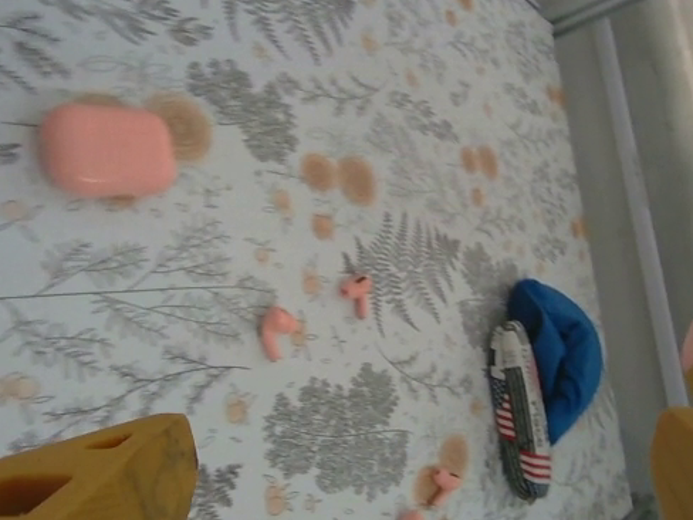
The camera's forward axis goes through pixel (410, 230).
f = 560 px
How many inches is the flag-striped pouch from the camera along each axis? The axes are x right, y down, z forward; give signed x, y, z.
(3.8, 6.5, 19.6)
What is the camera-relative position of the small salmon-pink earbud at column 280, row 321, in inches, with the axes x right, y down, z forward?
(-3.1, 2.2, 13.2)
